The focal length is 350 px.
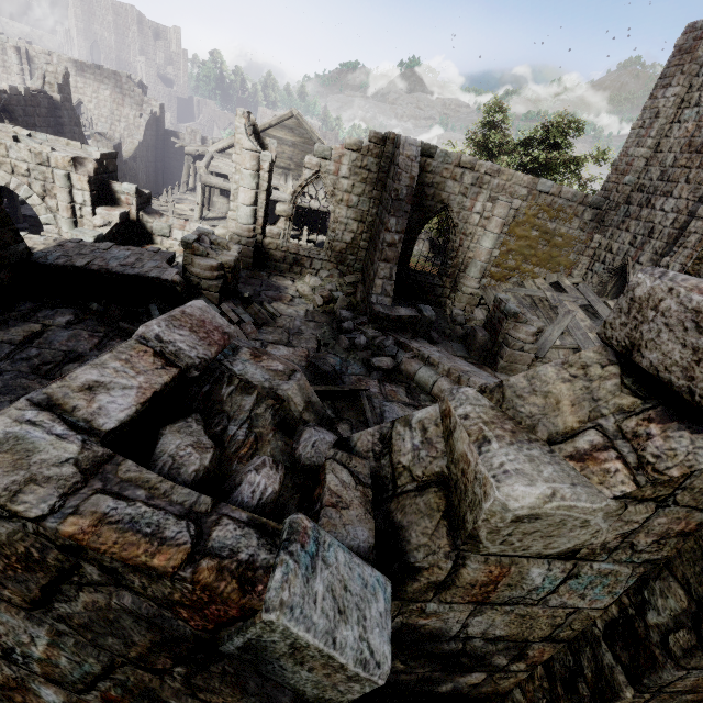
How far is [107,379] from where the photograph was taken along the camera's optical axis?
1.26 metres

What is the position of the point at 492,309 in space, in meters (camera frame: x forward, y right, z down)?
(12.45, 5.00, -1.50)

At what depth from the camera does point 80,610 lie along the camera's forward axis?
0.99m

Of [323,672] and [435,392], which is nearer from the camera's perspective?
[323,672]

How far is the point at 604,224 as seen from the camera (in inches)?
595

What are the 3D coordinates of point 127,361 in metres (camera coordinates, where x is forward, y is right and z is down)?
(1.38, -0.88, 0.04)

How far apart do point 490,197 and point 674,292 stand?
1453 centimetres

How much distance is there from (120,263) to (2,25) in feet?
373

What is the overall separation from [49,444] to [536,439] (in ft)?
6.55

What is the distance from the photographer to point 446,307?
54.1 feet

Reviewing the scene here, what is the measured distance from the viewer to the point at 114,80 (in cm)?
2956

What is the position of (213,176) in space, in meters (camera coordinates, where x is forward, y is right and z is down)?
(18.50, -7.26, -9.22)

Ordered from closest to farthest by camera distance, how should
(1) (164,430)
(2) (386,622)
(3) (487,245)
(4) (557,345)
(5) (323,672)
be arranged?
1. (5) (323,672)
2. (2) (386,622)
3. (1) (164,430)
4. (4) (557,345)
5. (3) (487,245)

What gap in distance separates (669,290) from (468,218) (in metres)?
14.6

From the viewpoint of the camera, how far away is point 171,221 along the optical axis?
1440 centimetres

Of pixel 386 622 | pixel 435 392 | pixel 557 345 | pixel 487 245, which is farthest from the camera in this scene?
pixel 487 245

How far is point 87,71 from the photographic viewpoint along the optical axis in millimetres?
29047

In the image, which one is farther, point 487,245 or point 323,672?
point 487,245

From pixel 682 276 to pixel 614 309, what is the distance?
31 cm

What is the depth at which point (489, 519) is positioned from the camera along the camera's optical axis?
5.08 feet

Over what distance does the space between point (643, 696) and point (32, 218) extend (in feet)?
76.1

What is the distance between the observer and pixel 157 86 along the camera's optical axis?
236ft
